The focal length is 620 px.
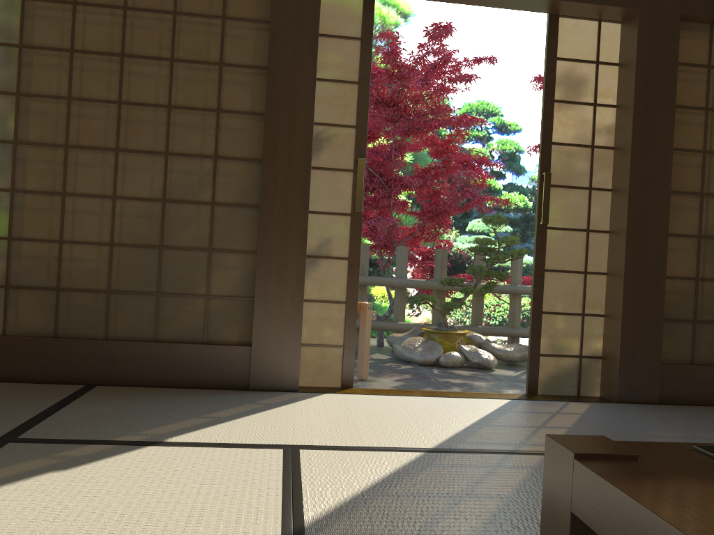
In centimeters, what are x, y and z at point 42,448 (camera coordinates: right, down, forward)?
(-106, 61, 209)

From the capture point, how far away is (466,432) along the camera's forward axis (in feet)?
8.59

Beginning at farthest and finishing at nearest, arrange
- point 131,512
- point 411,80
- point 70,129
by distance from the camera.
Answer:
point 411,80 > point 70,129 > point 131,512

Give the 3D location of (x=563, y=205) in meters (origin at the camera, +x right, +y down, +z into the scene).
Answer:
(1.22, -0.37, 3.65)

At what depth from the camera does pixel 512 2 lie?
349cm

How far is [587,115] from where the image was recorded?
367 cm

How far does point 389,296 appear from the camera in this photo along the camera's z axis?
7.06 m

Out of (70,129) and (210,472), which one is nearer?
(210,472)

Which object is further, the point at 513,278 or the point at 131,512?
the point at 513,278

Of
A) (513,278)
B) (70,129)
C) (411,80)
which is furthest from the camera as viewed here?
(513,278)

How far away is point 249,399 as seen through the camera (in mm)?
3017

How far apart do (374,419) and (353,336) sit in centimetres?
81

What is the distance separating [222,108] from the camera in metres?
3.32

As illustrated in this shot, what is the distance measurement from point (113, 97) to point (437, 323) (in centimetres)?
389

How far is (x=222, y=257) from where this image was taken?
10.9 feet

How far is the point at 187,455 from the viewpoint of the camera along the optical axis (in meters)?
2.11

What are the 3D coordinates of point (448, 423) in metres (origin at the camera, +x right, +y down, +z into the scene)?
(0.41, 0.70, 2.77)

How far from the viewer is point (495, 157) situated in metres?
9.91

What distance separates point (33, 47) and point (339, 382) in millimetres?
2414

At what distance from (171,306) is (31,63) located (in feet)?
4.77

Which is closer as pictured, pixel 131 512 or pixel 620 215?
pixel 131 512

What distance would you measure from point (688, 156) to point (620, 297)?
945 mm

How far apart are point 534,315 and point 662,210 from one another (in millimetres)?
923
